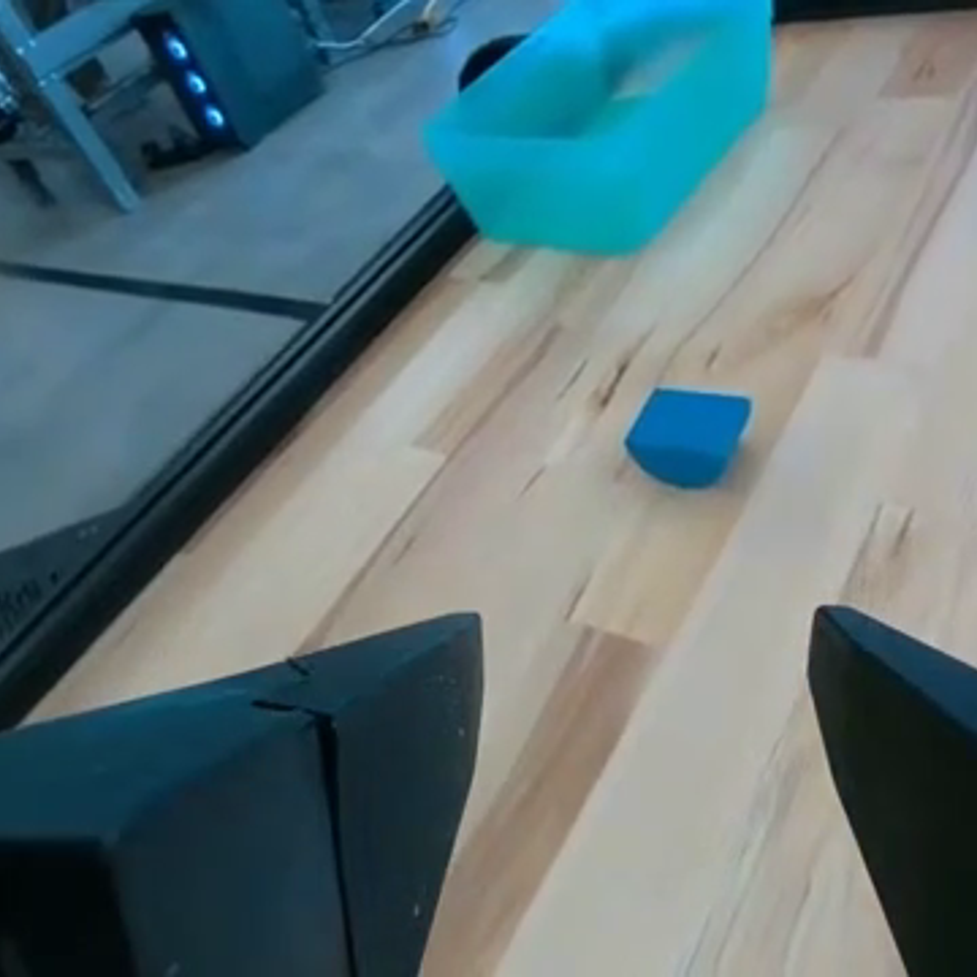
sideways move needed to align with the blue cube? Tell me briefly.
1.3 inches right to line up with the blue cube.
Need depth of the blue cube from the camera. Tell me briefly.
Approximately 12.5 inches.
